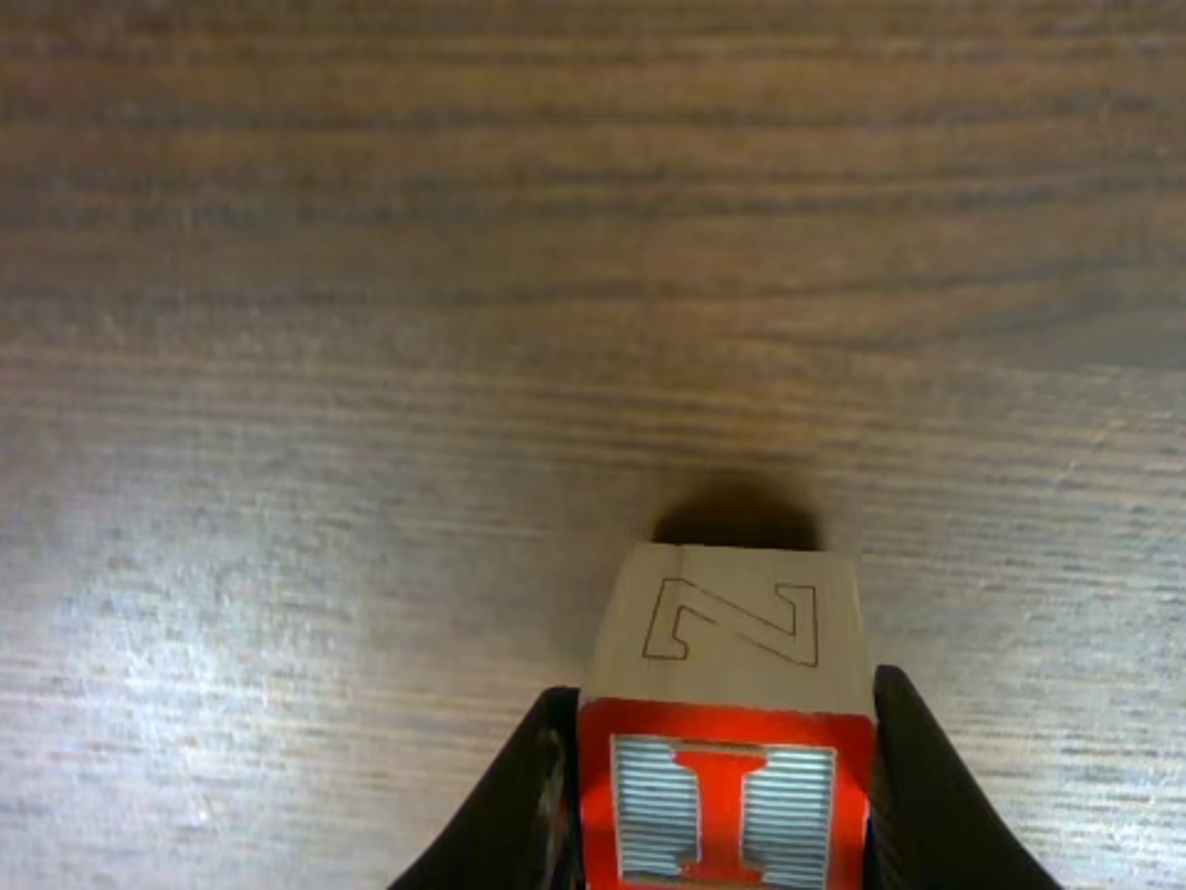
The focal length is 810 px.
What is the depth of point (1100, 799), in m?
0.12
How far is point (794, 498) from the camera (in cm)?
10.8
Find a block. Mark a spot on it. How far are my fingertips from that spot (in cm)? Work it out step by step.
Where the fingertips would meet: pixel (697, 730), depth ≈ 9.5 cm
Block: pixel (730, 700), depth ≈ 8.0 cm
Ahead = object depth − fingertip depth = 8.0 − 9.5 = -1.5 cm
Right of the fingertips ≈ 0.3 cm
Down from the fingertips ≈ -0.8 cm
Straight-line distance = √(ahead² + right² + down²) = √((-1.5)² + 0.3² + (-0.8)²) = 1.7 cm
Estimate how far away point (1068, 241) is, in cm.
9.7
